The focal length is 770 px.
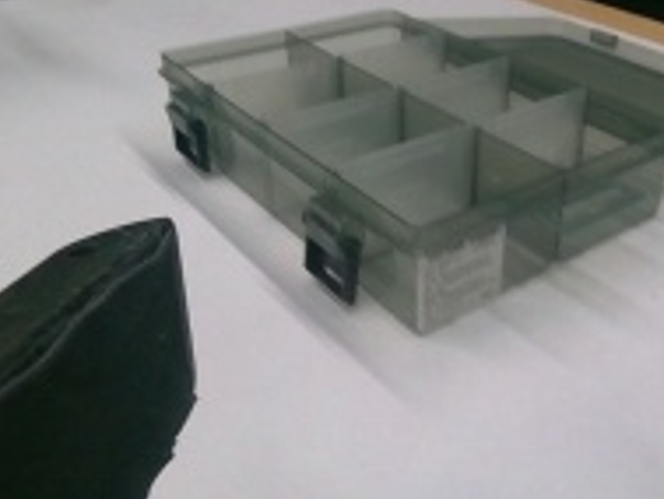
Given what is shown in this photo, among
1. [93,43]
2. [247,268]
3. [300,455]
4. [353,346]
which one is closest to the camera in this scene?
[300,455]

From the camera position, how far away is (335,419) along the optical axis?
219mm

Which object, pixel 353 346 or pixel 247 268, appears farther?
pixel 247 268

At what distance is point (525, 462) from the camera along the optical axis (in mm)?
200

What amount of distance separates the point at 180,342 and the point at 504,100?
290 millimetres

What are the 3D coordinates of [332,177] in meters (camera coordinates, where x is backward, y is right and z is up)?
(-0.250, 0.001, 0.023)

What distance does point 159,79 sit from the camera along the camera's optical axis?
1.485 feet

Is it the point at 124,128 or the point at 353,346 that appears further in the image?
the point at 124,128

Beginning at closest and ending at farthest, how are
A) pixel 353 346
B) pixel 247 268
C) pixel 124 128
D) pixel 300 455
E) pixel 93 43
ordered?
pixel 300 455, pixel 353 346, pixel 247 268, pixel 124 128, pixel 93 43

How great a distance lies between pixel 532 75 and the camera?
336 millimetres

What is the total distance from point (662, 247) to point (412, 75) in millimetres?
157

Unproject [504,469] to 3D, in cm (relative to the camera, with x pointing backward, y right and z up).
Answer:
(-19.8, 4.5, -5.7)

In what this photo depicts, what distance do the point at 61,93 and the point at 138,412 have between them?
39.1 cm

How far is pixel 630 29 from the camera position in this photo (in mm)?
532

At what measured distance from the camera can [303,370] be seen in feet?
0.780

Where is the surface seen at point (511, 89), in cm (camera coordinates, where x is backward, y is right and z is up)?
(-34.9, 8.4, 7.5)

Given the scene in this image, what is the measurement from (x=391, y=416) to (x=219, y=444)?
0.150ft

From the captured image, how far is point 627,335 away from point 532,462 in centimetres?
6.4

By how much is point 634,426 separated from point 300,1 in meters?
0.459

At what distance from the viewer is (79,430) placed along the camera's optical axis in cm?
7.4

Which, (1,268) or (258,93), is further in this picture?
(258,93)

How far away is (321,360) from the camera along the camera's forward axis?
24.1 centimetres

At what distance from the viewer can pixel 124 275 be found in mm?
80
